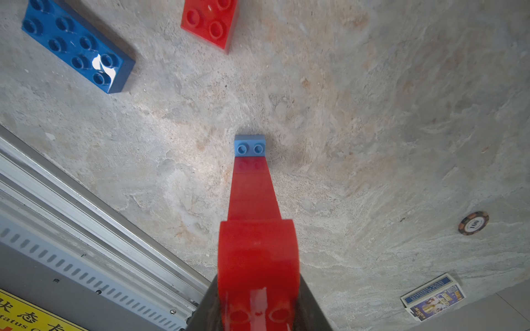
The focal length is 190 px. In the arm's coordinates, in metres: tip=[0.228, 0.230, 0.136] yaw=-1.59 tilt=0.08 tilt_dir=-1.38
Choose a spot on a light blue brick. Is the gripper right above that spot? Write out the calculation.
Light blue brick: at (249, 146)
Going straight down, the gripper lands at: (250, 169)
Gap right in the image ≈ 0.000 m
Gap up in the image ≈ 0.031 m
Image right, in the arm's axes = (cos(yaw), sin(yaw)) = (cos(-1.59), sin(-1.59)) = (-0.019, -1.000)
Image up, in the arm's axes = (-sin(yaw), cos(yaw)) = (1.000, -0.019)
Move = gap right · image right + gap up · image up = 0.000 · (-0.019, -1.000) + 0.031 · (1.000, -0.019) = (0.031, -0.001) m
Goal = tip + move = (0.228, 0.230) + (0.031, -0.001) = (0.259, 0.229) m
Distance to move = √(0.031² + (-0.001)²) = 0.031 m
Lined up (within 0.02 m)? 0.031 ≥ 0.02, so no
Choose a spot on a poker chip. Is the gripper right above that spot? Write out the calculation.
Poker chip: at (473, 223)
Going straight down, the gripper lands at: (250, 169)
Gap right in the image ≈ 0.331 m
Gap up in the image ≈ -0.089 m
Image right, in the arm's axes = (cos(yaw), sin(yaw)) = (cos(-1.59), sin(-1.59)) = (-0.019, -1.000)
Image up, in the arm's axes = (-sin(yaw), cos(yaw)) = (1.000, -0.019)
Move = gap right · image right + gap up · image up = 0.331 · (-0.019, -1.000) + (-0.089) · (1.000, -0.019) = (-0.095, -0.329) m
Goal = tip + move = (0.228, 0.230) + (-0.095, -0.329) = (0.133, -0.099) m
Distance to move = √((-0.095)² + (-0.329)²) = 0.342 m
Lined up (within 0.02 m)? 0.342 ≥ 0.02, so no
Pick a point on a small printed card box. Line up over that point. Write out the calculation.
Small printed card box: at (433, 297)
Going straight down, the gripper lands at: (250, 169)
Gap right in the image ≈ 0.322 m
Gap up in the image ≈ -0.235 m
Image right, in the arm's axes = (cos(yaw), sin(yaw)) = (cos(-1.59), sin(-1.59)) = (-0.019, -1.000)
Image up, in the arm's axes = (-sin(yaw), cos(yaw)) = (1.000, -0.019)
Move = gap right · image right + gap up · image up = 0.322 · (-0.019, -1.000) + (-0.235) · (1.000, -0.019) = (-0.241, -0.318) m
Goal = tip + move = (0.228, 0.230) + (-0.241, -0.318) = (-0.013, -0.088) m
Distance to move = √((-0.241)² + (-0.318)²) = 0.399 m
Already lined up (within 0.02 m)? 0.399 ≥ 0.02, so no
